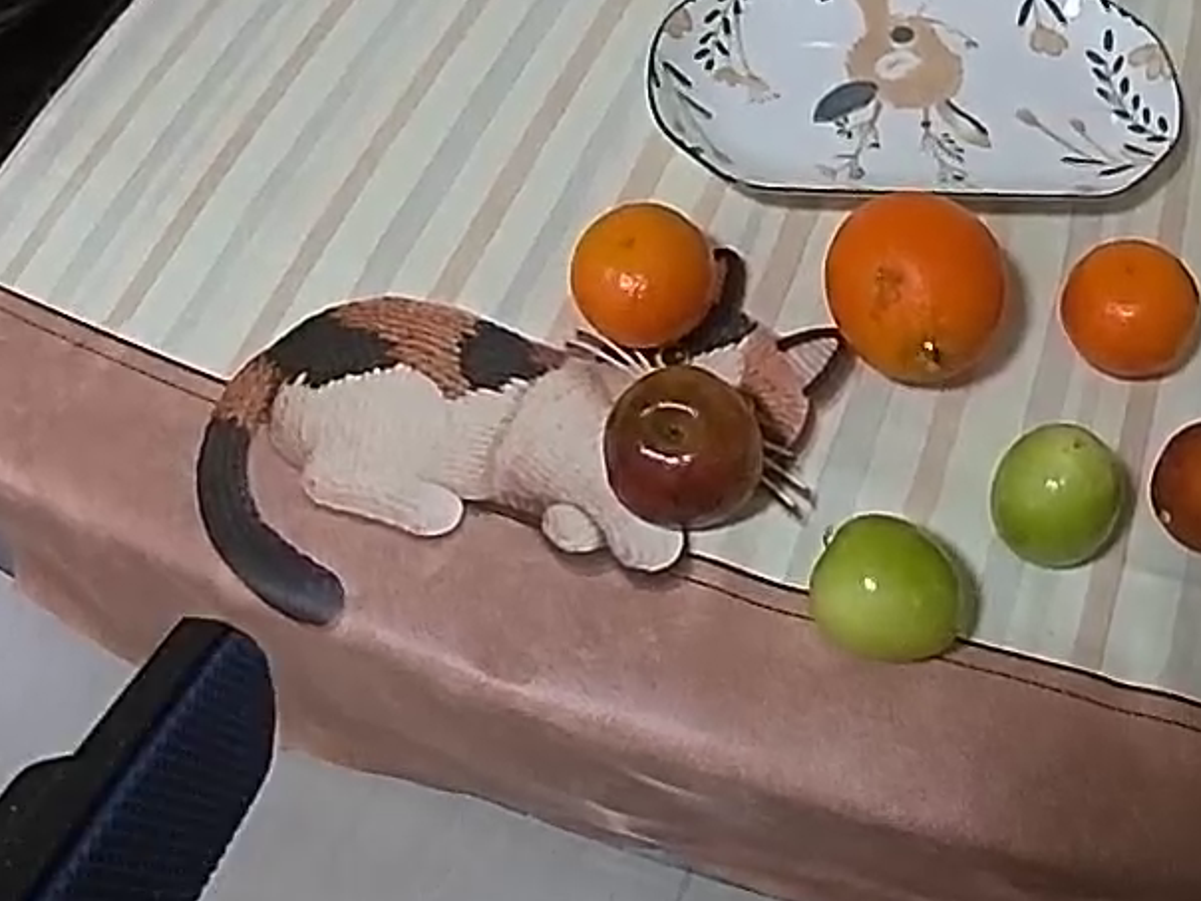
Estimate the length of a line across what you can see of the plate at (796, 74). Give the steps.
Actual size ~ 28.0 cm
Edges: (647, 75), (1178, 86)
Size in the image = sqrt((1178 - 647)**2 + (86 - 75)**2) = 531 px
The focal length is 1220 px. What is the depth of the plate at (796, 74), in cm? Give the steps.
Depth = focal length * actual size / size in the image = 1220 * 28.0 / 531 = 64.3 cm
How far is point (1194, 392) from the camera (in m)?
0.543
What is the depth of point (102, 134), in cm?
62.7
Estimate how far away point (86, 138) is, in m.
0.625
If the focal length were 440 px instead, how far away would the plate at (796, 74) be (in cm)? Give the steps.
Depth = focal length * actual size / size in the image = 440 * 28.0 / 531 = 23.2 cm
